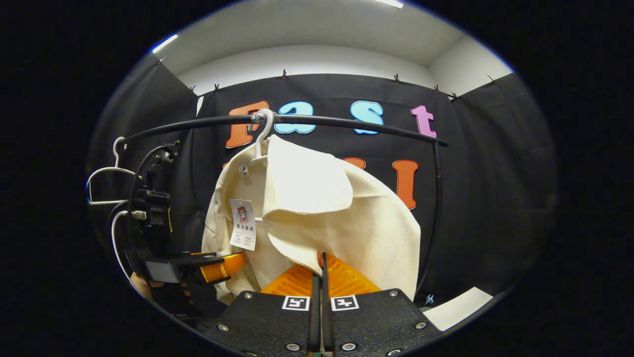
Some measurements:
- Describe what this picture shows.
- A fisheye view shows a cream garment with a paper tag hanging from a black rail, with a gripper in front of it and colourful letters on a dark curtain behind.
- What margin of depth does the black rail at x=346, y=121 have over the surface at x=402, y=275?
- That's about 159 millimeters.
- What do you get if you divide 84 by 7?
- Dividing 84 by 7 gives 12.
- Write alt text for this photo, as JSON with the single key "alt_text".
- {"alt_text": "Fisheye view of a cream garment on a black clothes rail, with a robot gripper in the foreground and colourful letters on a black backdrop."}
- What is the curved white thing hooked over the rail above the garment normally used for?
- Hanging up clothes
